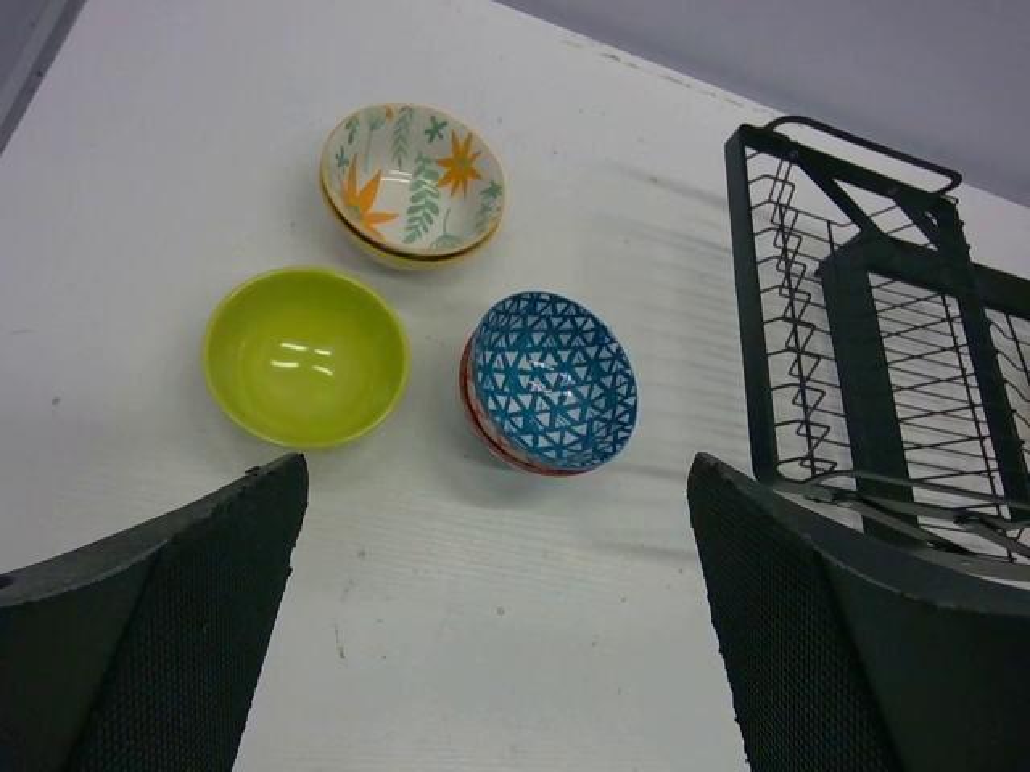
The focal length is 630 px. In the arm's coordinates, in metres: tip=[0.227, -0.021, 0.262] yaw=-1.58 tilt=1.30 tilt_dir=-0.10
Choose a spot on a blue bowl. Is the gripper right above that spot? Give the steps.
Blue bowl: pixel (556, 385)
Spot straight below the gripper: (367, 609)
Offset right in the picture: about 0.109 m
Offset up in the picture: about 0.149 m
Picture right, in the arm's axes = (cos(yaw), sin(yaw)) = (cos(-1.58), sin(-1.58)) = (-0.009, -1.000)
Picture up, in the arm's axes = (-sin(yaw), cos(yaw)) = (1.000, -0.009)
Move = offset right * picture right + offset up * picture up = 0.109 * (-0.009, -1.000) + 0.149 * (1.000, -0.009) = (0.148, -0.110) m
Goal = tip + move = (0.227, -0.021) + (0.148, -0.110) = (0.375, -0.131) m
Length of the move = sqrt(0.148^2 + (-0.110)^2) = 0.184 m
Lined up (within 0.02 m)? 0.184 >= 0.02, so no
